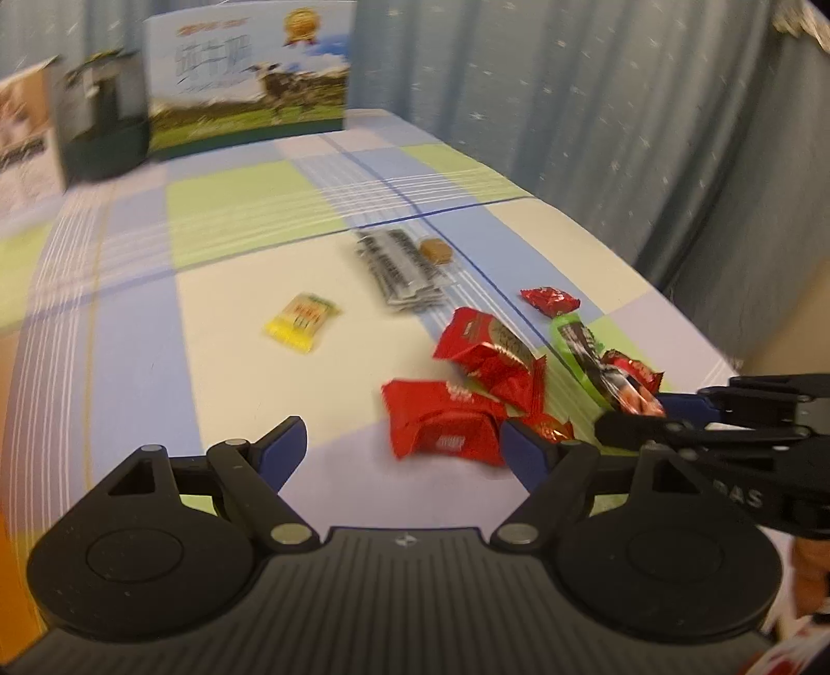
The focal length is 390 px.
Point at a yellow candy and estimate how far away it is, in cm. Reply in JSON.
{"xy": [301, 322], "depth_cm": 22.4}
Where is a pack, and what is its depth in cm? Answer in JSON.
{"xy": [586, 353], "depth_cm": 18.3}
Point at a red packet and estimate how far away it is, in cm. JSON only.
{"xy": [446, 426], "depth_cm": 17.2}
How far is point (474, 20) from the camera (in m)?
0.574
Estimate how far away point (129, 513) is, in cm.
5.5
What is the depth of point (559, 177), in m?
0.948
